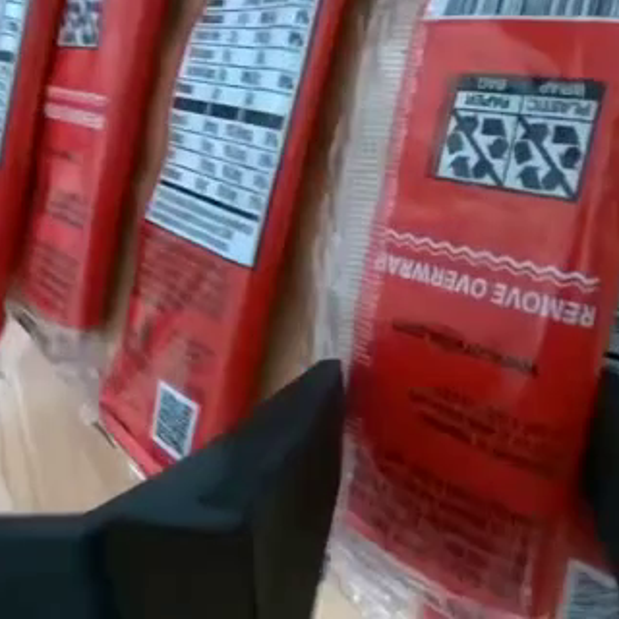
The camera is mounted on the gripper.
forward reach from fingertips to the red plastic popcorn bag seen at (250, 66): 1.2 inches
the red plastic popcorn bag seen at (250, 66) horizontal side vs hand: Left
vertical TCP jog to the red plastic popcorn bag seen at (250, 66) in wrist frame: 2.0 inches up
